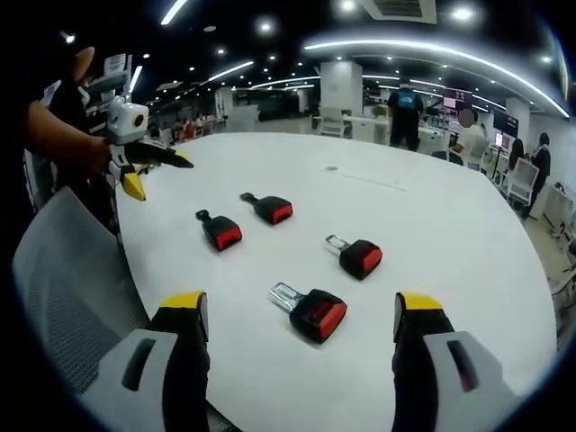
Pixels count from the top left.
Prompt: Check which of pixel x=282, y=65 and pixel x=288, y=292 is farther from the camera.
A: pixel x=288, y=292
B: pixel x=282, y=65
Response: B: pixel x=282, y=65

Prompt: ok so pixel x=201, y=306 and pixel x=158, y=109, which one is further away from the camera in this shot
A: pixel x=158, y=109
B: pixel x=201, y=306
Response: A: pixel x=158, y=109

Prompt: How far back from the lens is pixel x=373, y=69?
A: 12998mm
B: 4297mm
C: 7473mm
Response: B: 4297mm

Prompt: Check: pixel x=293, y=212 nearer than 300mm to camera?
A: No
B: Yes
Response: A: No

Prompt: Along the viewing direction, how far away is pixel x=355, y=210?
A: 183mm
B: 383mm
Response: B: 383mm

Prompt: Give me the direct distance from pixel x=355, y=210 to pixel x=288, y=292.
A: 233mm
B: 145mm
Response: A: 233mm

